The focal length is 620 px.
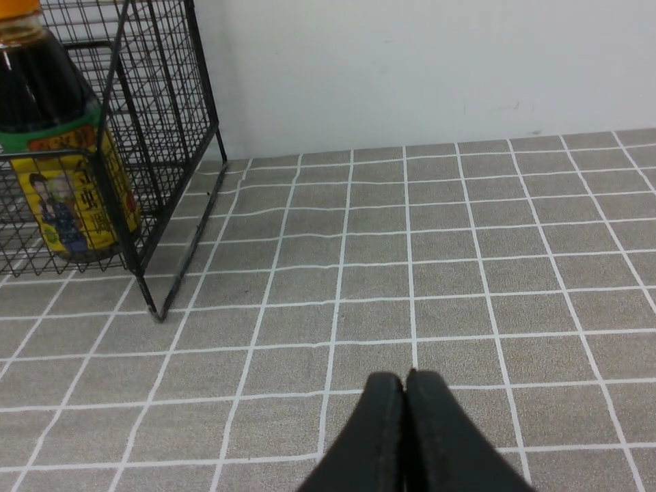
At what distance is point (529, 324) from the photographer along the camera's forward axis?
0.362 meters

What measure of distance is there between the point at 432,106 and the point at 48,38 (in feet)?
1.079

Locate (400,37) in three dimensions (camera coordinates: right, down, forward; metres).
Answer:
(0.062, -0.178, 0.529)

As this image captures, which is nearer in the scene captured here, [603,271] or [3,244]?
[603,271]

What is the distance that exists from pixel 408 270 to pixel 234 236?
14.4 cm

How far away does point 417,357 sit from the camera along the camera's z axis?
1.148ft

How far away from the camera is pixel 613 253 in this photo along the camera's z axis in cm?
41.0

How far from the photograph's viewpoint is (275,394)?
0.340m

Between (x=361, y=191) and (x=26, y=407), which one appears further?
(x=361, y=191)

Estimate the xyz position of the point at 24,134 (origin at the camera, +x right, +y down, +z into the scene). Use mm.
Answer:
(-156, -58, 338)

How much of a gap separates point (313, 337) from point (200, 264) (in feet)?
0.401

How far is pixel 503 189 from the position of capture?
0.498 m

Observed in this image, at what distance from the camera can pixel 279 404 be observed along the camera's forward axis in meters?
0.334

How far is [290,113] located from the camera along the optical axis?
578 millimetres

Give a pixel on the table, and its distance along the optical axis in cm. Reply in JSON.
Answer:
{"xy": [548, 272], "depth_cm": 40.1}

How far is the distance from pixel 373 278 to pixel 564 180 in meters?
0.198

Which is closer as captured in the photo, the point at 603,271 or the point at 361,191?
the point at 603,271

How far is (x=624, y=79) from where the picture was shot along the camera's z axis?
534 millimetres
